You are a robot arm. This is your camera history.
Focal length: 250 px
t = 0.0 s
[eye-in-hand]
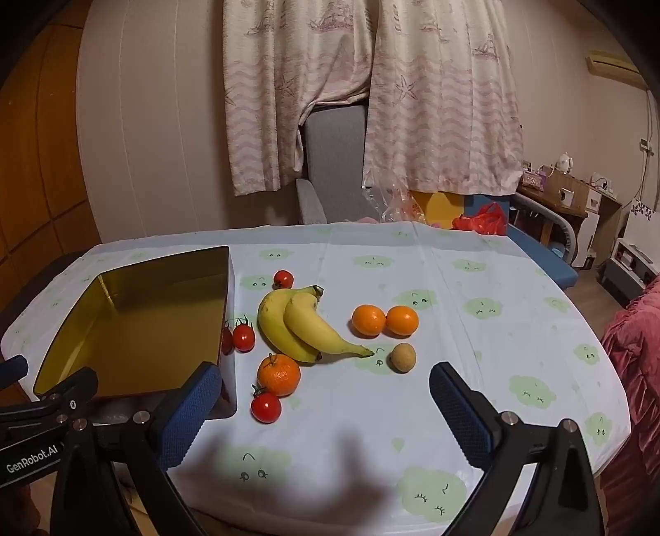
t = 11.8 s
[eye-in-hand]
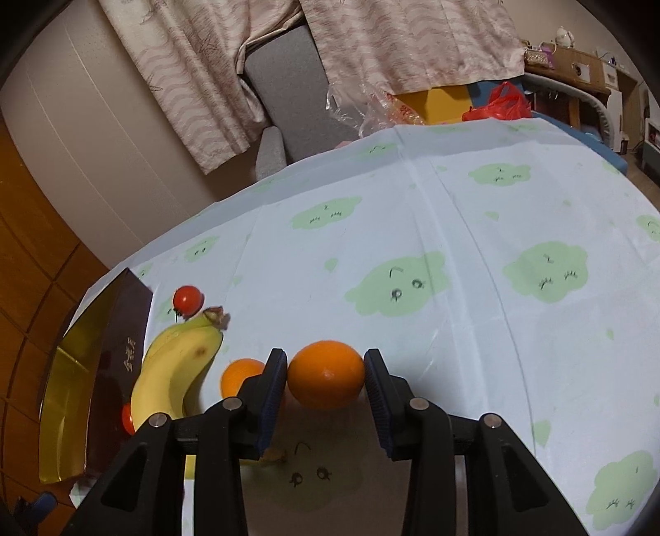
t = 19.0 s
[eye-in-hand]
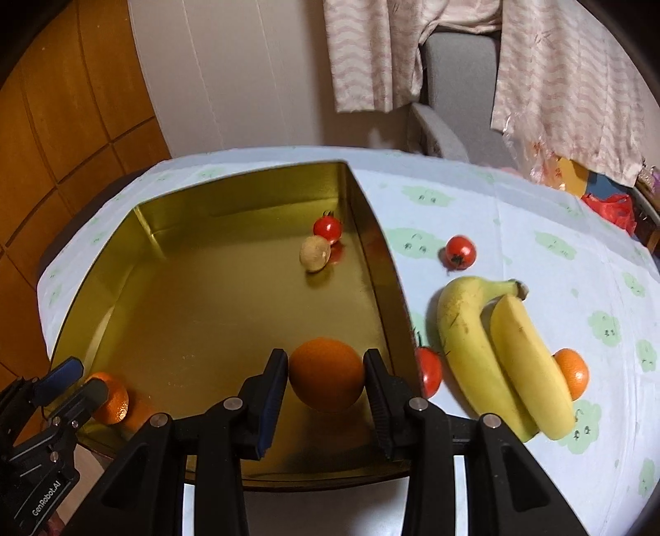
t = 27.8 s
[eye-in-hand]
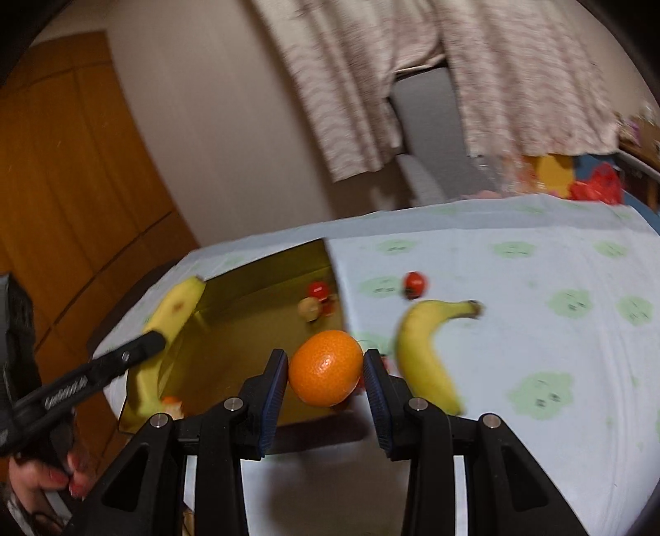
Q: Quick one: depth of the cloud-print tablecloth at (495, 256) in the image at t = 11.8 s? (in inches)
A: 5 inches
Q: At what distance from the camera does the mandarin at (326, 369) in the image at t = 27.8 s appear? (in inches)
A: 4 inches
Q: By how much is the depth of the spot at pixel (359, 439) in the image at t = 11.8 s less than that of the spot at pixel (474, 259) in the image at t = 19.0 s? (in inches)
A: 3 inches
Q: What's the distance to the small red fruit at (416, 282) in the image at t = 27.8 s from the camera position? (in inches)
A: 11 inches
